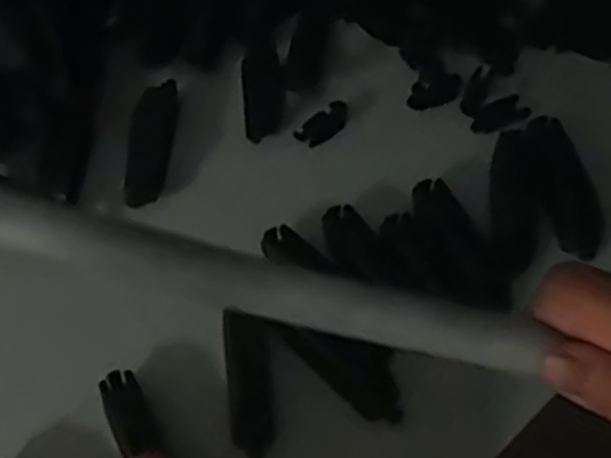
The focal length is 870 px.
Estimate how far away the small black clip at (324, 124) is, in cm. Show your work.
Endpoints: (297, 141), (346, 104)
True size ≈ 3.1 cm
Size in the image = sqrt((346 - 297)^2 + (141 - 104)^2) = 61 px
Distance from the camera = focal length * true size / size in the image = 870 * 3.1 / 61 = 44.2 cm
